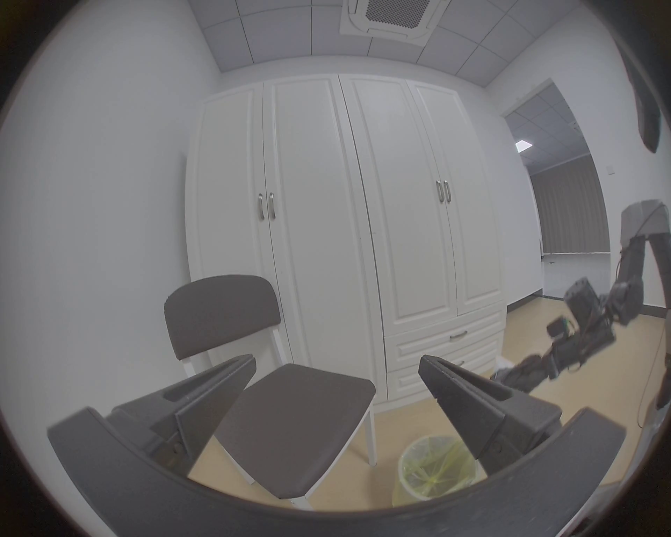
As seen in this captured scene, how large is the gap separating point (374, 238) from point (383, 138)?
480mm

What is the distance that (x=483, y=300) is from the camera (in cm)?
79.0

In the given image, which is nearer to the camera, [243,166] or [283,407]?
[283,407]

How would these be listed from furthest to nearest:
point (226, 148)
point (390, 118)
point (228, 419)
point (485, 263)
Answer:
point (485, 263)
point (390, 118)
point (226, 148)
point (228, 419)

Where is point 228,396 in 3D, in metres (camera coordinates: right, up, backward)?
(-0.048, -0.058, -0.064)

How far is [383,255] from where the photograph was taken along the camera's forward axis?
2.394 feet

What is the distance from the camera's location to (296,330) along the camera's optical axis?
710mm

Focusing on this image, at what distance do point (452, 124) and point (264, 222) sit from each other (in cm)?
113.1

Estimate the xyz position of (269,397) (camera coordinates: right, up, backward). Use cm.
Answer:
(-19.2, -37.3, -44.1)

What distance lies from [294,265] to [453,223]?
2.457ft

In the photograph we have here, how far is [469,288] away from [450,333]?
241mm

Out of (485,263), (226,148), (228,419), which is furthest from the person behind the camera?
(485,263)

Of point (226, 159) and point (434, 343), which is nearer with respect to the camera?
point (226, 159)

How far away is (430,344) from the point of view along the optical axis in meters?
0.763

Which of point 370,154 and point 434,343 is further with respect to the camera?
point 434,343

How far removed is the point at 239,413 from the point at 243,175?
33.35 inches

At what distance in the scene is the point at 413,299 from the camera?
0.751 meters

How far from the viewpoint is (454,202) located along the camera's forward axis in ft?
2.468

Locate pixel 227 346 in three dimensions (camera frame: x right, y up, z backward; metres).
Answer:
(-0.471, -0.337, -0.683)

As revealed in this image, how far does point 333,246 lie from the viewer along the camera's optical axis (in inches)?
27.97

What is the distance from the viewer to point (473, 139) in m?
0.749

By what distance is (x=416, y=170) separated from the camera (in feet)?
2.390

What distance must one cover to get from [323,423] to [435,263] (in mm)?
739
